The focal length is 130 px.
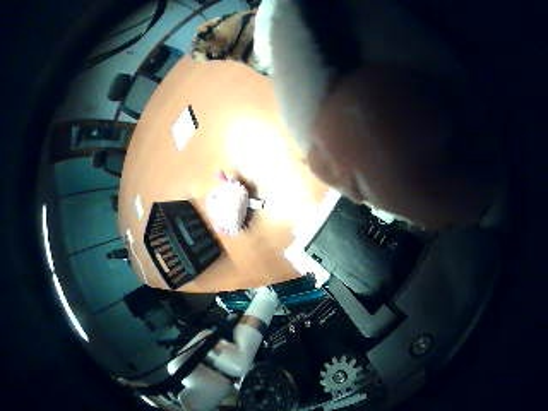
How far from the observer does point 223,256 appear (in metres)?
0.440

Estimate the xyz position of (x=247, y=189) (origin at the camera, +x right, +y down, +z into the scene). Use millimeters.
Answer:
(-70, -36, 365)

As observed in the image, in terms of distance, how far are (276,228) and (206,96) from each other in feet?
1.794

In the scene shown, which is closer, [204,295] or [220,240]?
[220,240]

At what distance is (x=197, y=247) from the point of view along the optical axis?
35.9 centimetres

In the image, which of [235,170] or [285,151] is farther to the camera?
[235,170]

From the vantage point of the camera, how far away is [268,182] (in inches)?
13.51

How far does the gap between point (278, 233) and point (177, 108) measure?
0.711 metres

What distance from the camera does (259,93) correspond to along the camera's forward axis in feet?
1.019

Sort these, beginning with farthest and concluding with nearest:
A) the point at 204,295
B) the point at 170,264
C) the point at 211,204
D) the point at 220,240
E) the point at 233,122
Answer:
the point at 204,295 → the point at 170,264 → the point at 220,240 → the point at 233,122 → the point at 211,204

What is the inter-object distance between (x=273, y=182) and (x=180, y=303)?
4.163m

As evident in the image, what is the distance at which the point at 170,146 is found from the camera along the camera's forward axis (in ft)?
1.531

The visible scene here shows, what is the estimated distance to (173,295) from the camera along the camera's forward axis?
2355 millimetres

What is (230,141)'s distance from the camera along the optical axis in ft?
1.189

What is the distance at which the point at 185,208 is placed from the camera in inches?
16.34

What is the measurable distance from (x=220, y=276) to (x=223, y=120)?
590 mm

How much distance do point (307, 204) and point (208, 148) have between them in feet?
1.212

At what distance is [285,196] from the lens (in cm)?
33.4

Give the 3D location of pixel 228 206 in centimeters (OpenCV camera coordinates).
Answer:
(-10.2, 1.1, 29.6)

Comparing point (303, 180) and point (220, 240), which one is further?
point (220, 240)

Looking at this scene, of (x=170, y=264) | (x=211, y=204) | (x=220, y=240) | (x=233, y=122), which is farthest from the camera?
(x=170, y=264)

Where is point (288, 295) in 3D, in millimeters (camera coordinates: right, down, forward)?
(64, 354, 417)

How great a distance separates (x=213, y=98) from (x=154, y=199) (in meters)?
0.613
